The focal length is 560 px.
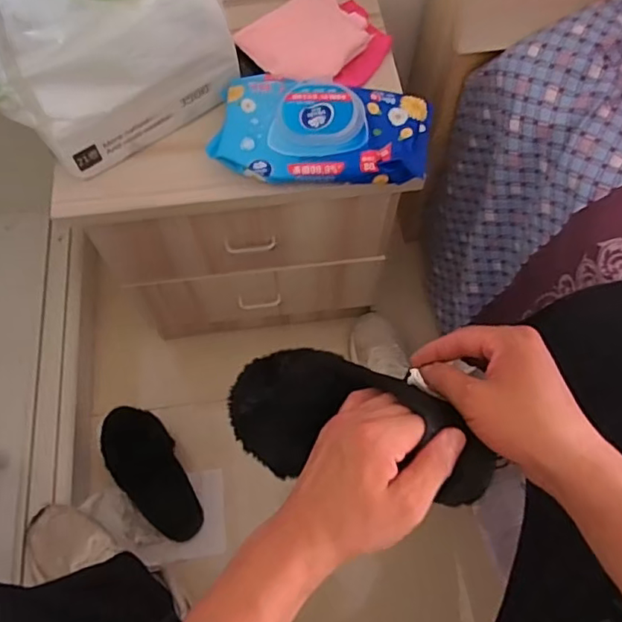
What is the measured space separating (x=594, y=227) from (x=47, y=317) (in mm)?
876

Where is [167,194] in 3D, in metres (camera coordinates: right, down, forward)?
(-0.172, -0.140, 0.663)

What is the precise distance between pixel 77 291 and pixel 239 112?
21.40 inches

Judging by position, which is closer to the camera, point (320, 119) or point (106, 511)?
point (320, 119)

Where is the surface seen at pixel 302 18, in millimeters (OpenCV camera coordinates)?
(-11, -377, 712)

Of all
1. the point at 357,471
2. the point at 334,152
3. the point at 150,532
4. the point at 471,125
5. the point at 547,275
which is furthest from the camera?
the point at 150,532

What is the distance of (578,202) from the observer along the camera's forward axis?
24.71 inches

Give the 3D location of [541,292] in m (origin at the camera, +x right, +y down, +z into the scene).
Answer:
(0.299, -0.024, 0.728)

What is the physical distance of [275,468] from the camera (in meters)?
0.45

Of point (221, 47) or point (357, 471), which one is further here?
point (221, 47)

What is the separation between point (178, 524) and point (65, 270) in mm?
506

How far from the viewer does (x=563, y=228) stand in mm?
660

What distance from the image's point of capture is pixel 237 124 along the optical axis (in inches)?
24.95

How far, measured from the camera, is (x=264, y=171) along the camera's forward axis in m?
0.62

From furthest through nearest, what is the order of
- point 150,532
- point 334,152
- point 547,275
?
point 150,532, point 547,275, point 334,152

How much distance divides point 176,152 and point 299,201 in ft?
0.52

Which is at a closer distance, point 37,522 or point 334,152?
point 334,152

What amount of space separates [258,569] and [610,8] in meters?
0.71

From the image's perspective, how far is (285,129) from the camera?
625 millimetres

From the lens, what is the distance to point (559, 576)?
0.46 metres

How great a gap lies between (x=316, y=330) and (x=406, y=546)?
406 millimetres

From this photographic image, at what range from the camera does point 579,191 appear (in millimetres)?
624

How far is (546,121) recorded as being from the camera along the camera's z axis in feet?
2.15
